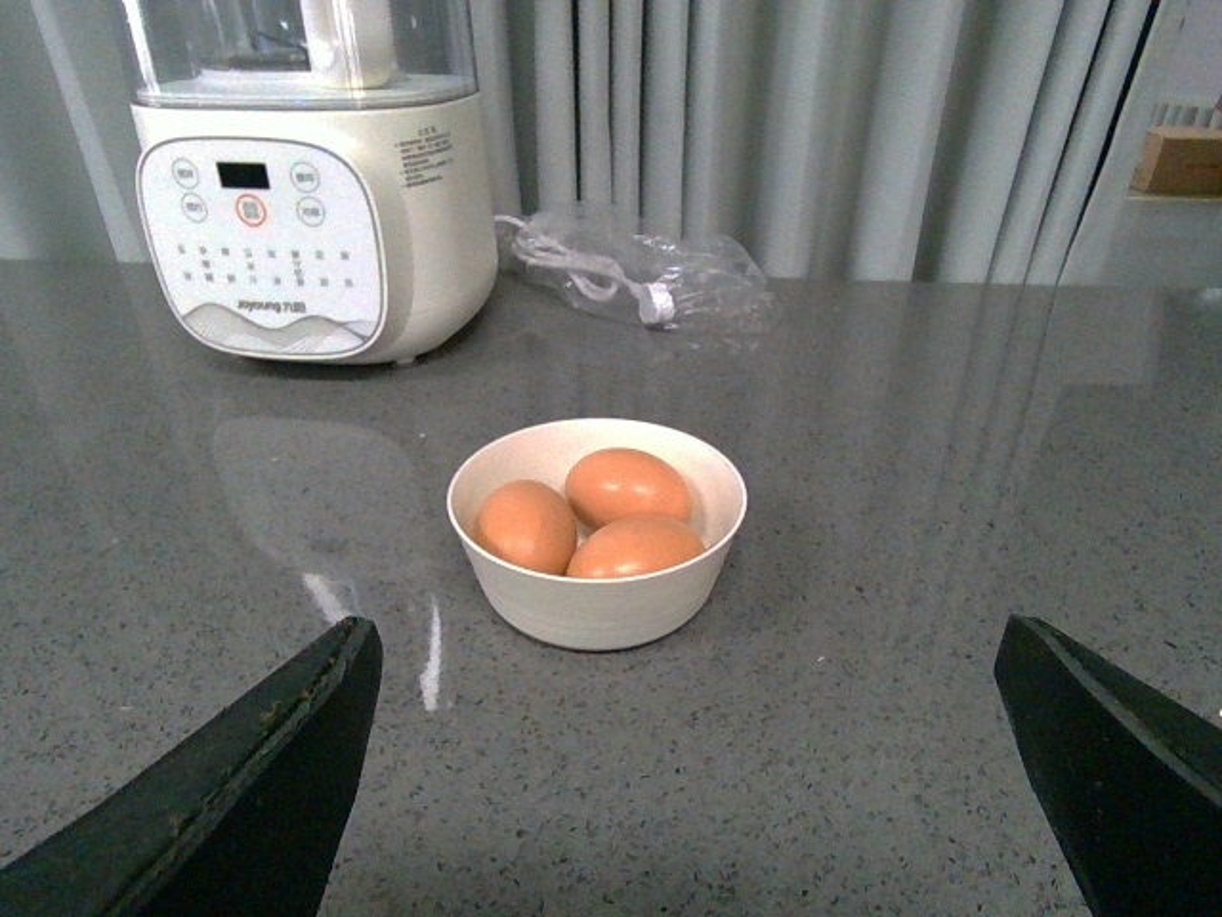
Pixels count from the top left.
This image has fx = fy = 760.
Q1. what length is the egg at column 634, row 545
(Unit: centimetres) No need to be exact. Answer in JSON.
A1. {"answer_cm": 5}

Q2. what is distance of the egg at column 634, row 545 to the camera
(Unit: centimetres) No need to be exact. Answer in JSON.
A2. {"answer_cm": 28}

Q3. How far does the round white bowl lie from the point of view of this shot in centimetres? No need to be exact. Answer in JSON.
A3. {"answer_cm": 27}

